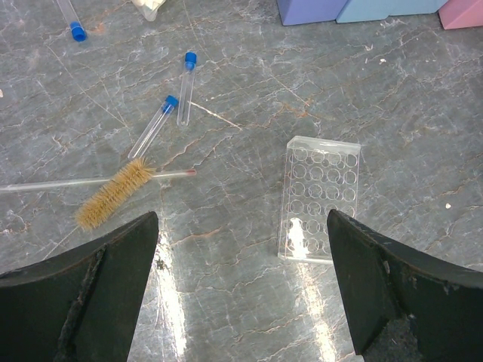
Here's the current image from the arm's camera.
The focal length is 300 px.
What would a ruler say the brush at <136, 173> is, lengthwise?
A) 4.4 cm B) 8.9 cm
B
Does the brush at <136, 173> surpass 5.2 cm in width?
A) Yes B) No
B
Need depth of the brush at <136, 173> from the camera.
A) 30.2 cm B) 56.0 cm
A
